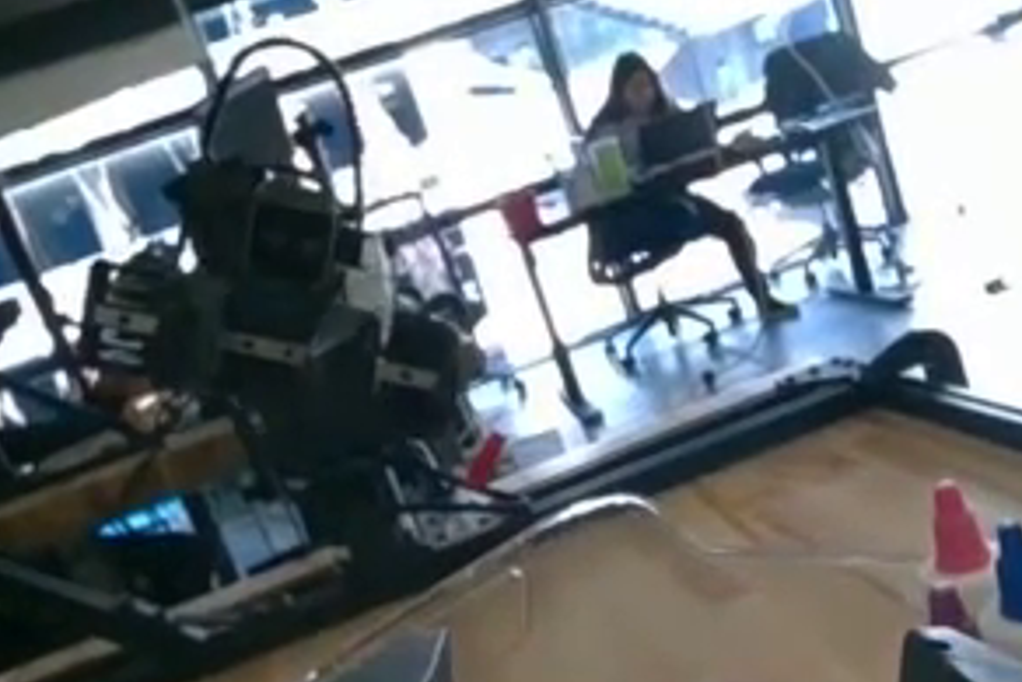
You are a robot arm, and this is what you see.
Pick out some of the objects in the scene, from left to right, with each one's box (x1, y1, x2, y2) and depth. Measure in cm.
- office chair: [588, 227, 742, 374]; 399.0 cm
- laptop: [634, 101, 721, 171]; 396.4 cm
- office chair: [749, 31, 910, 290]; 390.6 cm
- bottle with red cap: [924, 479, 994, 633]; 32.0 cm

